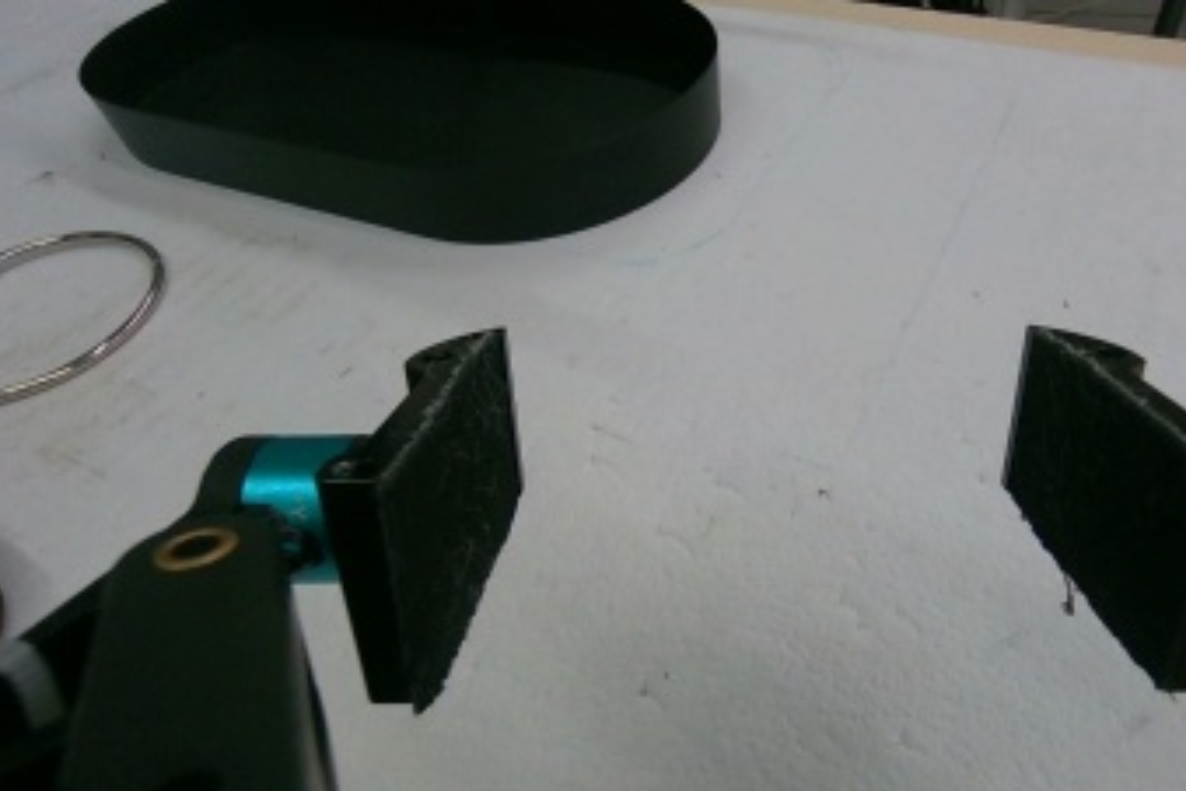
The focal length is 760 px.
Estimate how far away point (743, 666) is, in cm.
15.8
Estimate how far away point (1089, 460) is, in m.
0.090
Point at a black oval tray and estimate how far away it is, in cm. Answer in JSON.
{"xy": [488, 120], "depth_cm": 32.5}
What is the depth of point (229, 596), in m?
0.064
